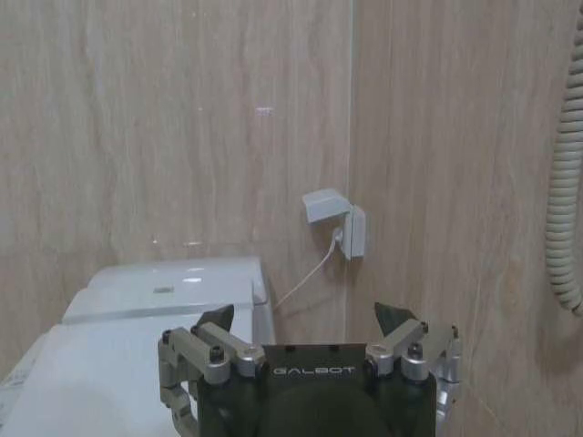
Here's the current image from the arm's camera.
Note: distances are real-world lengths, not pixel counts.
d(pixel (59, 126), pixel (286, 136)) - 607 mm
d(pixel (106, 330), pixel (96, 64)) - 541 mm
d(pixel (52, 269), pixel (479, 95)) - 1054 mm
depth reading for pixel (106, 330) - 550 mm
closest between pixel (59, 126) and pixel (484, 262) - pixel (484, 262)
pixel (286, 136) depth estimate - 855 mm
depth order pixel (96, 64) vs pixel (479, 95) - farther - pixel (96, 64)
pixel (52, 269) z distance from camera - 831 mm
